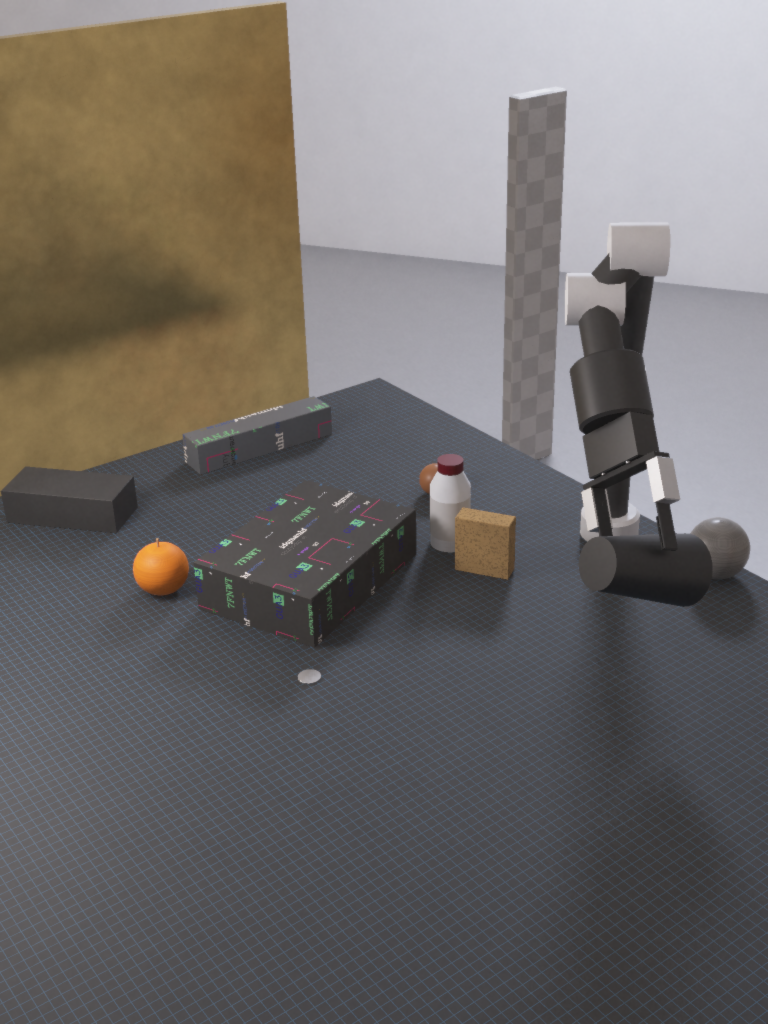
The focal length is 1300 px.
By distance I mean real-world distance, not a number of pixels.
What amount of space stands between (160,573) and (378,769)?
0.375 metres

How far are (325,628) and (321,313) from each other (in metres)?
3.192

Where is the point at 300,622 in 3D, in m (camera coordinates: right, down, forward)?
(-0.087, 0.115, 1.357)

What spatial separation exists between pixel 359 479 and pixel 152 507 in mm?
268

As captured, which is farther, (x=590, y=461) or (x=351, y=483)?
(x=351, y=483)

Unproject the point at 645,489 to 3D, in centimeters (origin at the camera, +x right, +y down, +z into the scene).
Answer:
(66.3, -5.7, 329.6)

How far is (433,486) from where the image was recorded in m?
1.500

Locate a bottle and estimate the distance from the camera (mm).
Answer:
(447, 500), 1493 mm

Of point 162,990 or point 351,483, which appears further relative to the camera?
point 351,483

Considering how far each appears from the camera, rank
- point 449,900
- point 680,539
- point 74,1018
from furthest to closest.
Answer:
point 680,539 > point 449,900 > point 74,1018

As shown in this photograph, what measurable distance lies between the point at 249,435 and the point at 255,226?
1.443 feet

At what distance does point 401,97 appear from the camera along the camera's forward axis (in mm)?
4703

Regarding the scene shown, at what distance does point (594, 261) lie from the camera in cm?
470.7

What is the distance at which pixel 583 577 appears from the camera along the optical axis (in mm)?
1207

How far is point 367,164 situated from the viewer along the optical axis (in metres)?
4.876

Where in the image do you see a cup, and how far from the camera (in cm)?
(648, 568), 119.1 cm

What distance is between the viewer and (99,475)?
162.1 cm

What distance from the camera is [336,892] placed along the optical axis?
3.481 ft

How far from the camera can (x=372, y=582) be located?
1.442 meters
